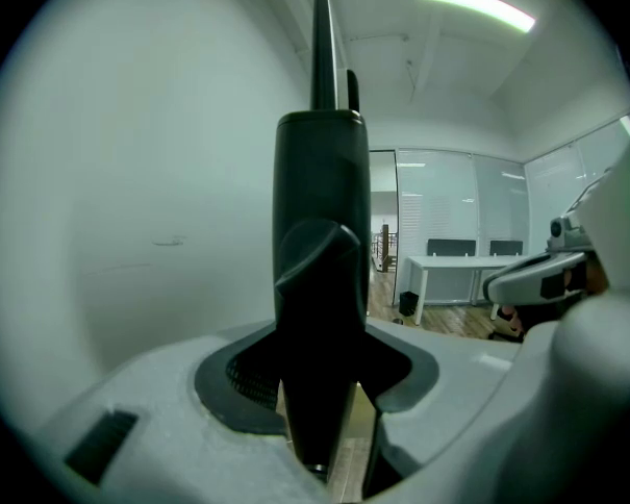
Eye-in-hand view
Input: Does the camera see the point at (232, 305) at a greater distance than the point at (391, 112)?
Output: No.
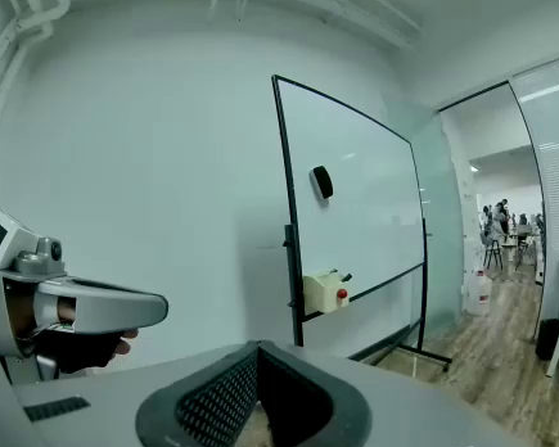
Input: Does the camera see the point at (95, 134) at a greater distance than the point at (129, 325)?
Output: Yes.
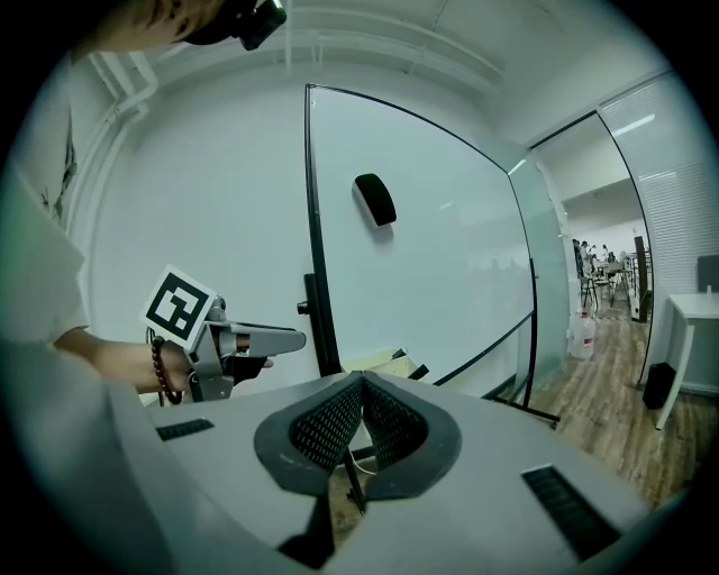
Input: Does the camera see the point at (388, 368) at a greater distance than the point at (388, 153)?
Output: No.
